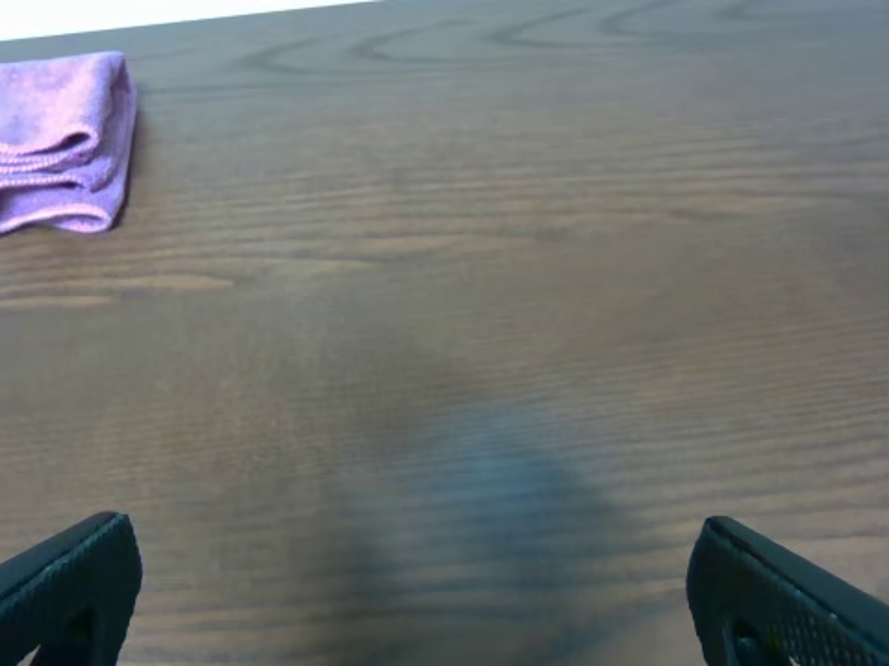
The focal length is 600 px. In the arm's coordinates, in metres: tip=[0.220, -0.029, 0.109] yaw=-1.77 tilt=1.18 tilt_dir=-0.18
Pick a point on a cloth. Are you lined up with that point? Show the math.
Cloth: pixel (19, 135)
Spot straight below the gripper: below the image
Error right in the image ≈ -0.227 m
Error up in the image ≈ 0.268 m
Image right, in the arm's axes = (cos(yaw), sin(yaw)) = (cos(-1.77), sin(-1.77)) = (-0.198, -0.980)
Image up, in the arm's axes = (-sin(yaw), cos(yaw)) = (0.980, -0.198)
Move = error right × image right + error up × image up = -0.227 × (-0.198, -0.980) + 0.268 × (0.980, -0.198) = (0.308, 0.169) m
New position = tip + move = (0.220, -0.029) + (0.308, 0.169) = (0.528, 0.140) m
Length of the move = √(0.308² + 0.169²) = 0.351 m
Lined up (within 0.02 m)? 0.351 ≥ 0.02, so no
